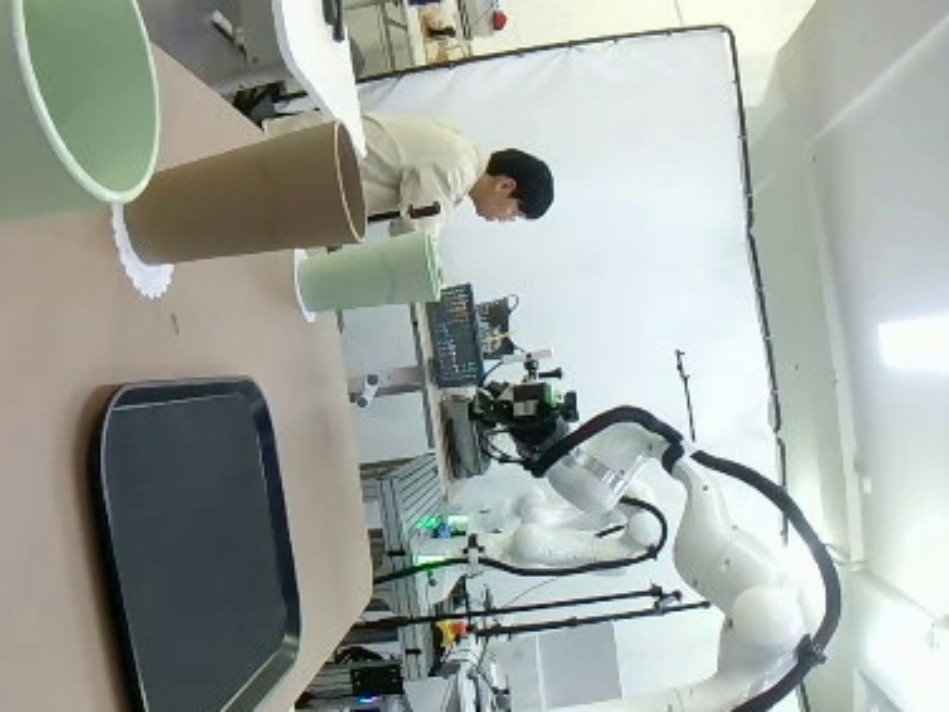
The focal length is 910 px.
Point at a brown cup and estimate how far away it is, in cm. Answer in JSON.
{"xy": [283, 192], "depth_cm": 59.6}
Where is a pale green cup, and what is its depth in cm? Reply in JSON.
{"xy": [393, 267], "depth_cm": 104.7}
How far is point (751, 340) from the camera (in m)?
3.60
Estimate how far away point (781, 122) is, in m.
3.73
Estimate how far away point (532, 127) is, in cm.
344.0
